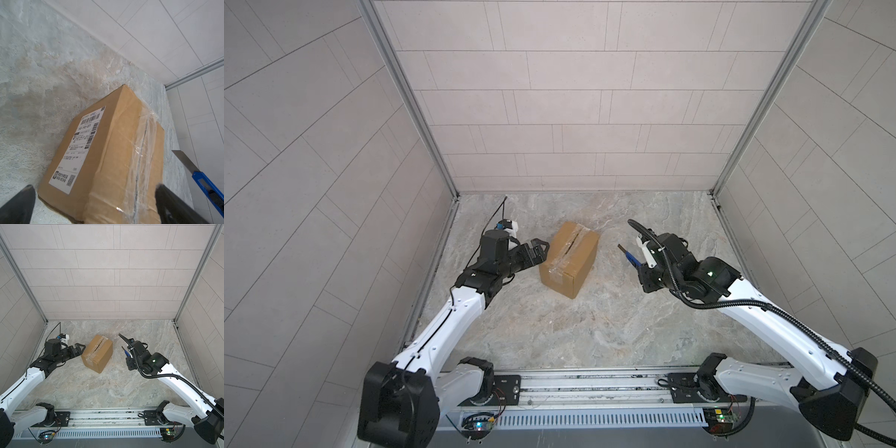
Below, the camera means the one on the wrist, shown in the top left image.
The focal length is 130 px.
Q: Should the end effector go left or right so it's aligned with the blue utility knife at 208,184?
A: right
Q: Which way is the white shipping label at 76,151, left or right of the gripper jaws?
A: left
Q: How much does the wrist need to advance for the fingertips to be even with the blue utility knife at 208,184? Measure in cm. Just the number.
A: 10.2
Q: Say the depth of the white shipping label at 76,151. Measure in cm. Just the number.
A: 18.5
